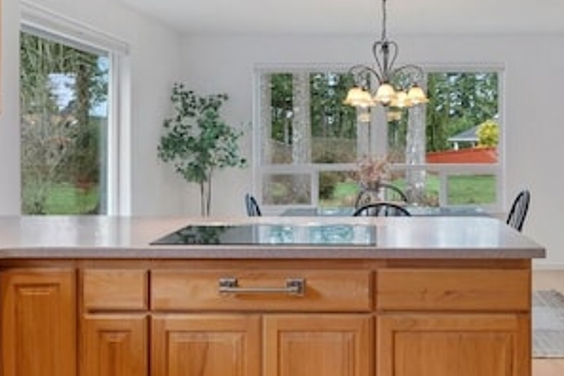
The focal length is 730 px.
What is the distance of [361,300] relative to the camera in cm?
248

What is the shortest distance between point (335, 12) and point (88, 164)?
220 centimetres

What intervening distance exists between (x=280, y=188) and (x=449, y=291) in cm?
486

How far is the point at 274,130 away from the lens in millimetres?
7250

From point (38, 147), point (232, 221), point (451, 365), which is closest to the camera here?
point (451, 365)

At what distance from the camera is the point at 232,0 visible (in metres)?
5.40

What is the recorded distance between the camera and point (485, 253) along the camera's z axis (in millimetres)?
2388

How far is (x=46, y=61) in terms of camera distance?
4579 mm

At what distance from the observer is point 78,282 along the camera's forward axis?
2608 mm

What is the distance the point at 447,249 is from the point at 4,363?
153 centimetres

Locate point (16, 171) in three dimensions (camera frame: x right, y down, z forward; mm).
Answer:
(-1370, -93, 4051)

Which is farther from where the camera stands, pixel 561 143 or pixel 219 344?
pixel 561 143

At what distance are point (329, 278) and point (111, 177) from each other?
3553 millimetres

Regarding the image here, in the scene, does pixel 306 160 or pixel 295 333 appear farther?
pixel 306 160

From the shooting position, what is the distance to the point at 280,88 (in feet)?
23.7

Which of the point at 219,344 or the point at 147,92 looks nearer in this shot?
the point at 219,344

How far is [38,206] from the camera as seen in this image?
178 inches

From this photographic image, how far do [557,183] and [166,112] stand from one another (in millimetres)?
3786

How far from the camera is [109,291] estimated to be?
2596 millimetres

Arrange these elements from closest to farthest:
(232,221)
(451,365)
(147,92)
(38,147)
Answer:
(451,365)
(232,221)
(38,147)
(147,92)

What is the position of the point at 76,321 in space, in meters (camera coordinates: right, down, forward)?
(-0.68, 0.45, 2.61)

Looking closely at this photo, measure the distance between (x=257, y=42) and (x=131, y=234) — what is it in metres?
4.58

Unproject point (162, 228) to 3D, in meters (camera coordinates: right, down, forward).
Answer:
(-0.47, 0.16, 3.06)
